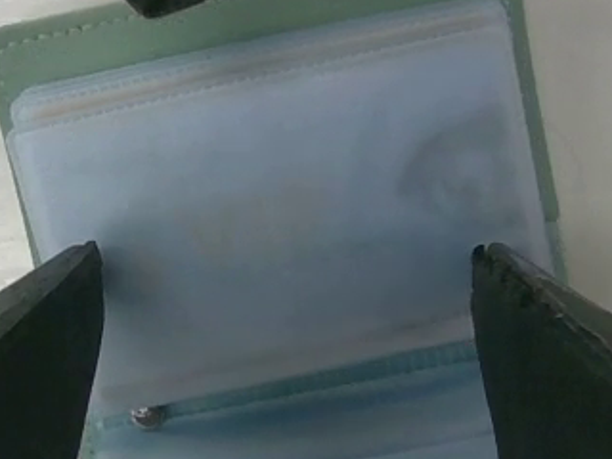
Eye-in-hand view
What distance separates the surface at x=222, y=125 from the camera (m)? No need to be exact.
0.15 m

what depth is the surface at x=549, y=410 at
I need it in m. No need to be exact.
0.11 m

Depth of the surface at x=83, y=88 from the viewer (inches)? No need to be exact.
6 in

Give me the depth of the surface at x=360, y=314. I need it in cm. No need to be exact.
16 cm

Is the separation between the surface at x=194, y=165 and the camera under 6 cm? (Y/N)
N

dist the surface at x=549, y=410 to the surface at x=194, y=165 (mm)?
75 mm

